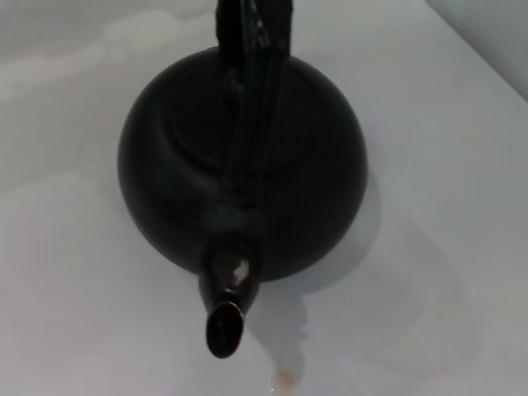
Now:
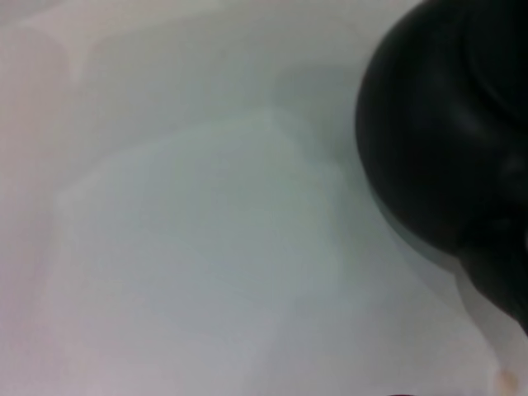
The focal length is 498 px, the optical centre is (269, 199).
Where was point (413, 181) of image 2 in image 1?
[154, 227]
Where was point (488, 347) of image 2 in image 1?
[267, 354]
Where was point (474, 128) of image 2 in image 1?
[180, 178]
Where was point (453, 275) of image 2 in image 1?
hidden
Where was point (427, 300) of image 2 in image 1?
hidden
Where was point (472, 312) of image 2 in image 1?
[252, 326]
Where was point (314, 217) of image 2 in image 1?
[112, 270]
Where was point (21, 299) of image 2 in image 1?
out of view
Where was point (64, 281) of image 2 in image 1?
out of view
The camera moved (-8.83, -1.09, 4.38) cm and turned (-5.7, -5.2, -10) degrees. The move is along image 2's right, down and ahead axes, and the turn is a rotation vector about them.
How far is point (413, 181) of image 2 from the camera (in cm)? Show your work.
Match in image 1: (154, 227)
Lens distortion: small
With the camera's turn undone = (154, 227) rotated by (5.7, 5.2, 10) degrees = (202, 161)
Shift in x = 202 − 413 = -211 px
Pixels from centre = 202 − 269 = -67 px
Depth = (focal length × move right − pixels from centre × move ahead) / shift = (498 × (-8.83) − (-67) × 4.38) / (-211) = (-4397.34 − (-293.46)) / (-211) = -4103.88 / (-211) = 19.4 cm
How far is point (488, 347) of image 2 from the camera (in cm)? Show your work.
Match in image 1: (267, 354)
Lens distortion: small
With the camera's turn undone = (267, 354) rotated by (5.7, 5.2, 10) degrees = (290, 303)
Shift in x = 290 − 488 = -198 px
Pixels from centre = 290 − 269 = 21 px
Depth = (focal length × move right − pixels from centre × move ahead) / shift = (498 × (-8.83) − 21 × 4.38) / (-198) = (-4397.34 − 91.98) / (-198) = -4489.32 / (-198) = 22.7 cm
